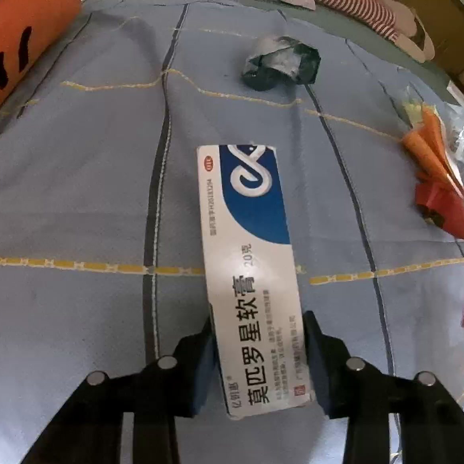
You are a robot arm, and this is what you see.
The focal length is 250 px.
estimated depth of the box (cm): 10.6
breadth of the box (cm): 4.0
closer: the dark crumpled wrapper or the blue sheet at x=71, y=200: blue sheet
